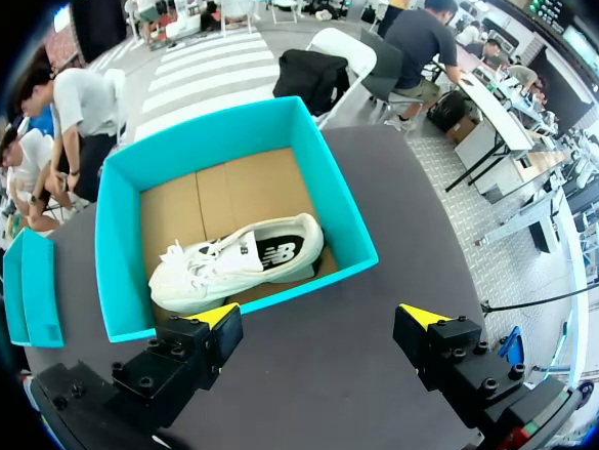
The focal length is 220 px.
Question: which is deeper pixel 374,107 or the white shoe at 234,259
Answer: pixel 374,107

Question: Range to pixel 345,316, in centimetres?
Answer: 34.3 cm

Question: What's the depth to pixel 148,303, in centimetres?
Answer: 30.3 cm

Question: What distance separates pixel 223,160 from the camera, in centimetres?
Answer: 41.1 cm

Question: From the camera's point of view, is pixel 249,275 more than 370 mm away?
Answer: no

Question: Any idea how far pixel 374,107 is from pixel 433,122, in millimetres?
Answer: 697 mm

